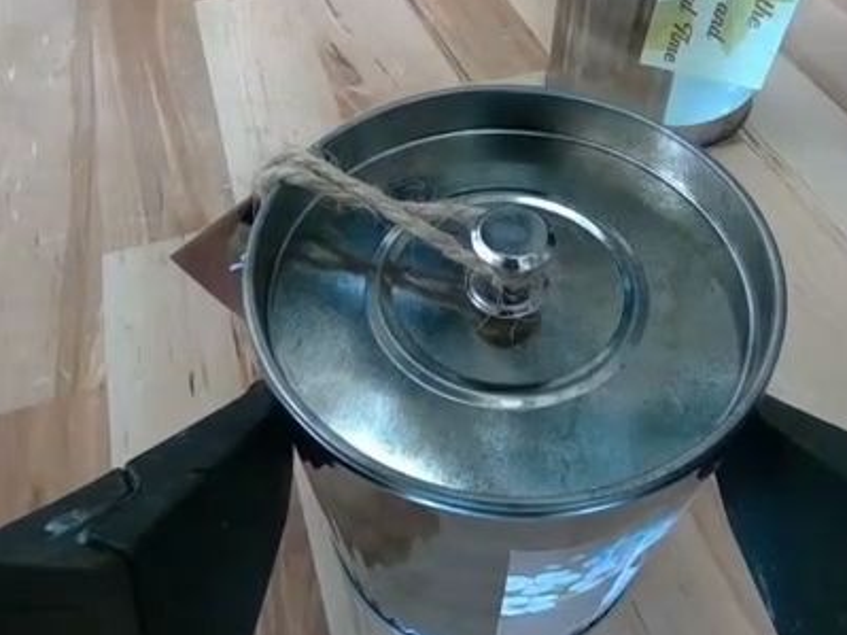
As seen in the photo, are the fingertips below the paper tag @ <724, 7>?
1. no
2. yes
2.
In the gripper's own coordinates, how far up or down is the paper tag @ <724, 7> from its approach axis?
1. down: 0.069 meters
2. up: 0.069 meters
2.
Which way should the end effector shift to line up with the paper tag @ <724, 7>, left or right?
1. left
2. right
2.
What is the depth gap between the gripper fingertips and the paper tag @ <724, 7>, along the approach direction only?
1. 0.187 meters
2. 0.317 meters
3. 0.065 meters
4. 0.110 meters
4.
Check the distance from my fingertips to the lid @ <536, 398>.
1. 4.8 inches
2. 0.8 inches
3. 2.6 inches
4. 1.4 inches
2.
